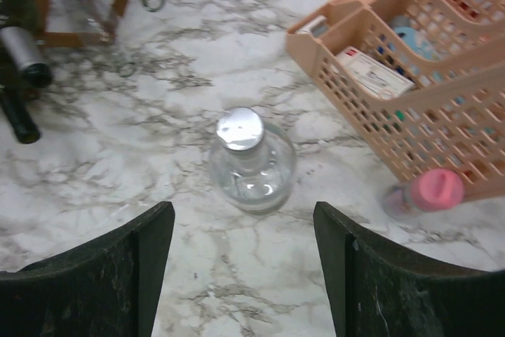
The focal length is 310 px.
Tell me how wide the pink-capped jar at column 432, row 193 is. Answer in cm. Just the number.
3.8

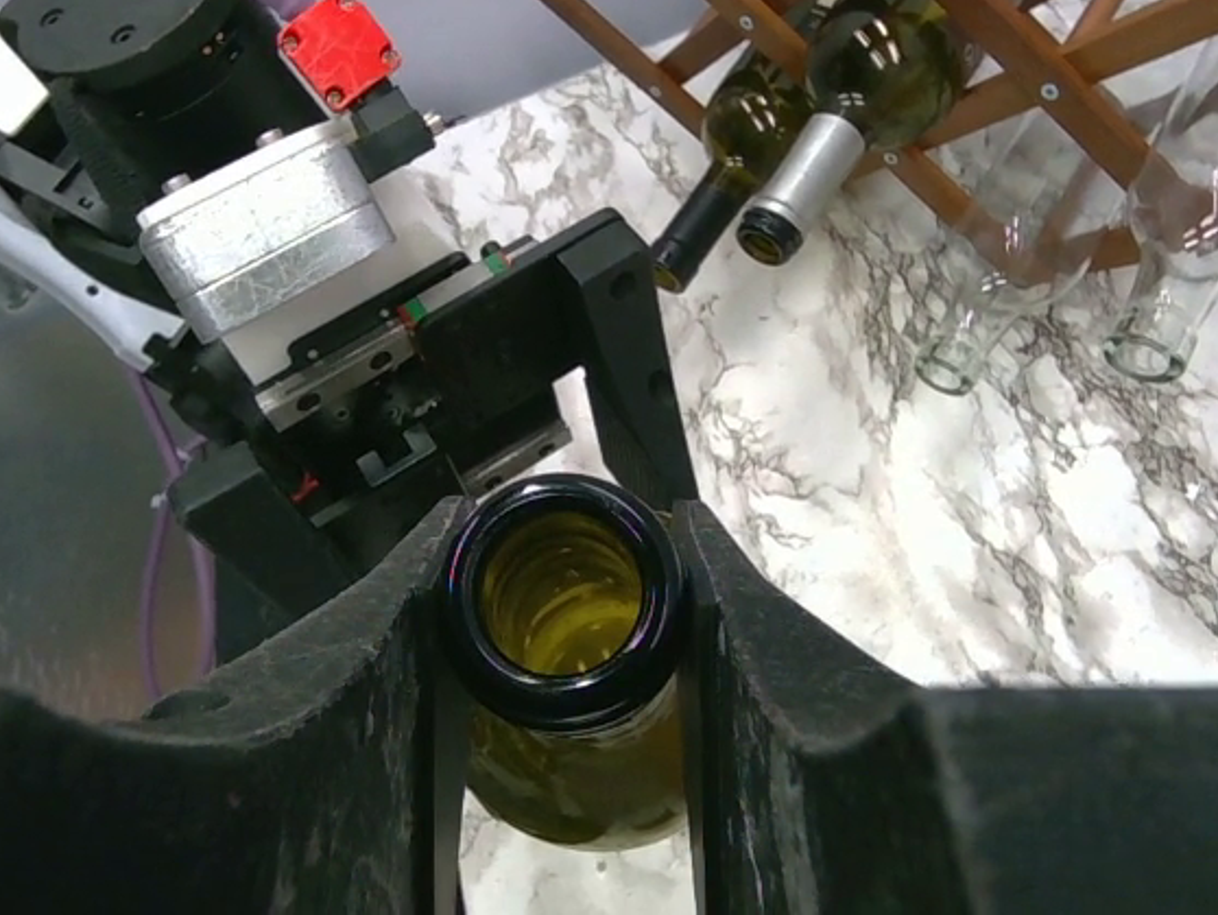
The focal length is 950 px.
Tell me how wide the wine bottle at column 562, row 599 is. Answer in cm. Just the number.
2.7

